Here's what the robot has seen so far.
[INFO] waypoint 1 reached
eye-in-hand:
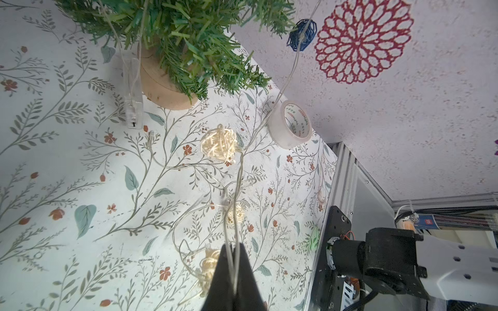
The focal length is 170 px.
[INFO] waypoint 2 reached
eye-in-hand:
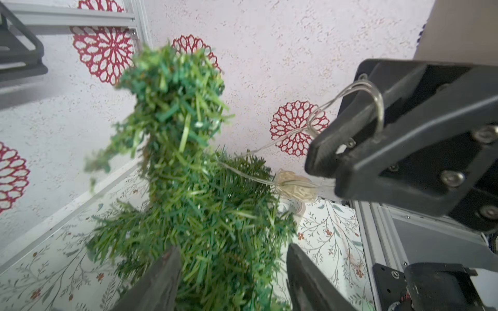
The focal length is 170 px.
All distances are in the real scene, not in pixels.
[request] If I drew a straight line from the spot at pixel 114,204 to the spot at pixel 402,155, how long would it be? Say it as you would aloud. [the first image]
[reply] sixty-six centimetres
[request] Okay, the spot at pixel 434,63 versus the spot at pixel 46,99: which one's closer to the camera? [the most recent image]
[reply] the spot at pixel 434,63
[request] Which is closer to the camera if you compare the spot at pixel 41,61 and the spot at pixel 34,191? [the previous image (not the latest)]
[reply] the spot at pixel 34,191
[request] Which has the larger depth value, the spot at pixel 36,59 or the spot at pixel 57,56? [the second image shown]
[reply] the spot at pixel 57,56
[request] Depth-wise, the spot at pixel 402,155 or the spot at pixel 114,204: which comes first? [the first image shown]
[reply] the spot at pixel 114,204
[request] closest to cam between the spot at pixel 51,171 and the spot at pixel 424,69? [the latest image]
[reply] the spot at pixel 424,69
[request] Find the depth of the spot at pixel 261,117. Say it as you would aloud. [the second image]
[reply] fifty-six centimetres
